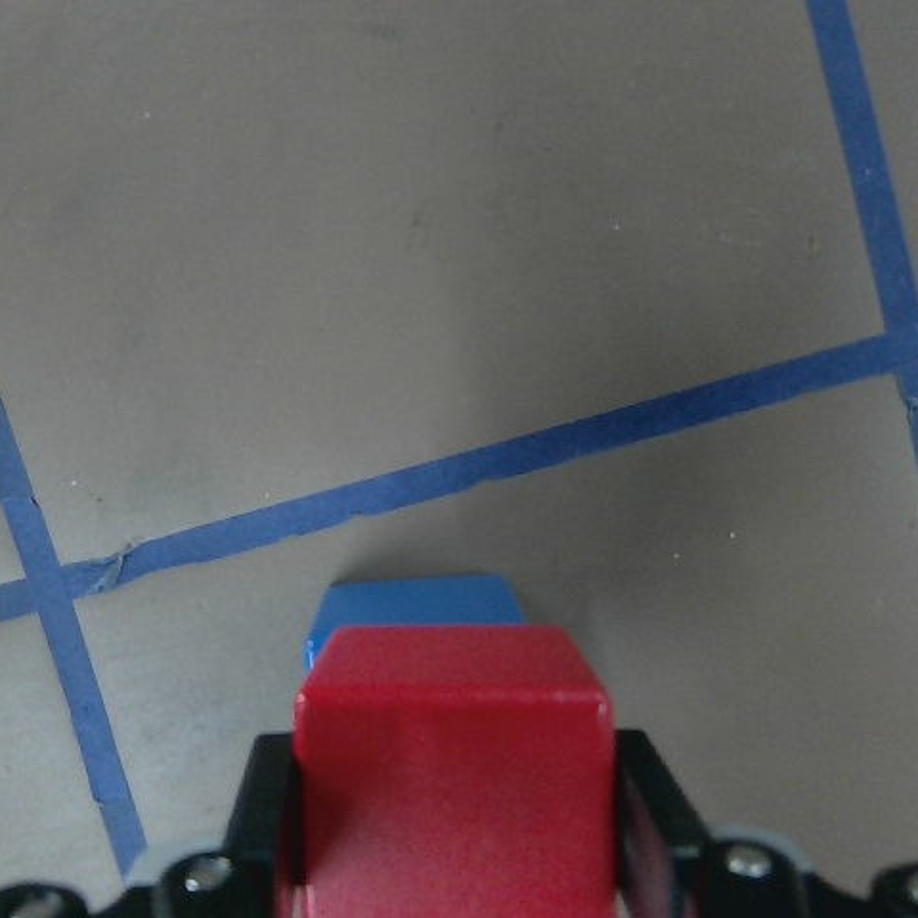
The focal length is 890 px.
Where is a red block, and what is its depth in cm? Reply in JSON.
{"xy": [452, 746], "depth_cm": 14.6}
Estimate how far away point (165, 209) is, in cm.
23.0
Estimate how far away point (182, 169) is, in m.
0.229
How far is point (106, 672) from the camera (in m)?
0.244
